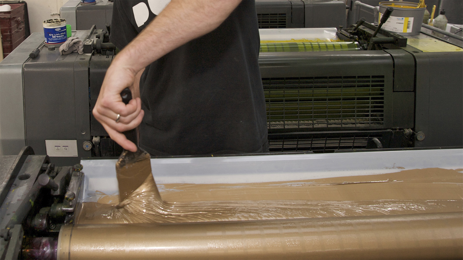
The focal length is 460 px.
At its longest, the metal lever located at x=380, y=24 measures roughly 0.18 m.
From the camera's viewpoint, the closer of the metal vent grille located at x=324, y=102 and the green roller is the metal vent grille.
At full length, the white control panel measures close to 0.10 m.
